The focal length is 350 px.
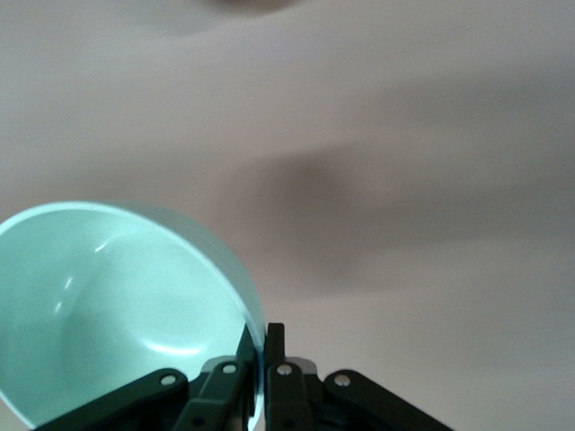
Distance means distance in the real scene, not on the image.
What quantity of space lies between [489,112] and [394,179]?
0.081 meters

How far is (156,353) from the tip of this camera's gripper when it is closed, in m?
0.082

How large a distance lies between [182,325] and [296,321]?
0.178 metres

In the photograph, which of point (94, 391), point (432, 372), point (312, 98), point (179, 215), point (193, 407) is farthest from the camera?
point (432, 372)

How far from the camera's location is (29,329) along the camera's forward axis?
0.171 meters

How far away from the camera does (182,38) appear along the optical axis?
0.849ft

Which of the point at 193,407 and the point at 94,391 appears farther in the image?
the point at 94,391

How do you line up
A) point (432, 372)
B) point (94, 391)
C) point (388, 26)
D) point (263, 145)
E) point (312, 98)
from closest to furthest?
point (94, 391), point (388, 26), point (312, 98), point (263, 145), point (432, 372)

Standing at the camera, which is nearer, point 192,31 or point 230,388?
point 230,388

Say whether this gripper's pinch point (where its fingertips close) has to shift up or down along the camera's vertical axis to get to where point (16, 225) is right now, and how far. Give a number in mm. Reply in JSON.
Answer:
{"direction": "up", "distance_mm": 56}

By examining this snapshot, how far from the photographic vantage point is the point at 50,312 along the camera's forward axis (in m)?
0.179

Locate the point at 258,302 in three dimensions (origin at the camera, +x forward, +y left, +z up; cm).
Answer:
(16.0, 1.5, -3.9)

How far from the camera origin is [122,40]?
26.5 centimetres

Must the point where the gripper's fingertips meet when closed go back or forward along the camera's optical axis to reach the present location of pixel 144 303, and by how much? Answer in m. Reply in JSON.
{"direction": "forward", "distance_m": 0.033}

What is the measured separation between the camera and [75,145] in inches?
12.15

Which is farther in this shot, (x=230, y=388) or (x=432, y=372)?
(x=432, y=372)

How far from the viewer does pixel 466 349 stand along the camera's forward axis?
1.139ft

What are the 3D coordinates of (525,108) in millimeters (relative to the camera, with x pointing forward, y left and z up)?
(247, -169, 78)

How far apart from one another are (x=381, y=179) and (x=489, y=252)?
11.6 centimetres

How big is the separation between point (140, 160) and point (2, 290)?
17.1 centimetres

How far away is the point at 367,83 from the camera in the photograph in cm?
25.5

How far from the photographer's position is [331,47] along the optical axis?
248 millimetres

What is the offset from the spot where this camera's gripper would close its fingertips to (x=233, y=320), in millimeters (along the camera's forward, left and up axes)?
(32, 21, 2)

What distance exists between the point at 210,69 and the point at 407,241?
21.5 centimetres

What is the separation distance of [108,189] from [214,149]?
0.114 m

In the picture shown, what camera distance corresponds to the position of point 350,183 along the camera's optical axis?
11.39 inches

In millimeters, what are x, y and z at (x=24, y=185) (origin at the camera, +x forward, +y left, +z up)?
(334, 257, 31)
